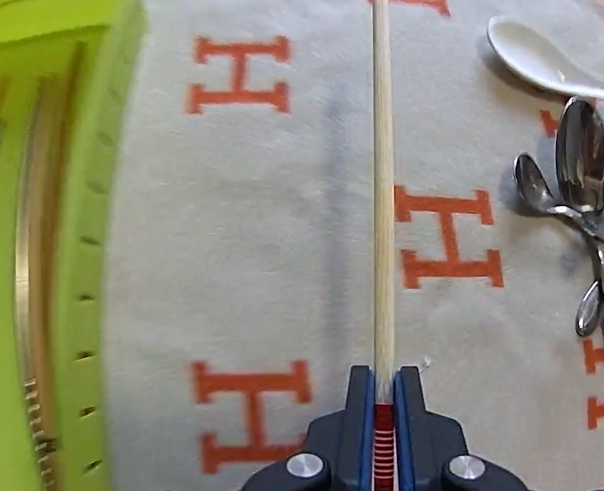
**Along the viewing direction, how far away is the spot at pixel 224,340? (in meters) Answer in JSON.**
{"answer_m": 0.165}

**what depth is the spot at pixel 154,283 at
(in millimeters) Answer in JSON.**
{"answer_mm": 169}

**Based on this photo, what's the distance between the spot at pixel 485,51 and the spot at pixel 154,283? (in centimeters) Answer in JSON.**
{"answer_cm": 19.7}

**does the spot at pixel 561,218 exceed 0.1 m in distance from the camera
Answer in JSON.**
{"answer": true}

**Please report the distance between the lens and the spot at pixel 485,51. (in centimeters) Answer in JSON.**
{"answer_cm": 20.5}

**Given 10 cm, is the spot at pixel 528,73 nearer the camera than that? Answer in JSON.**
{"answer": false}

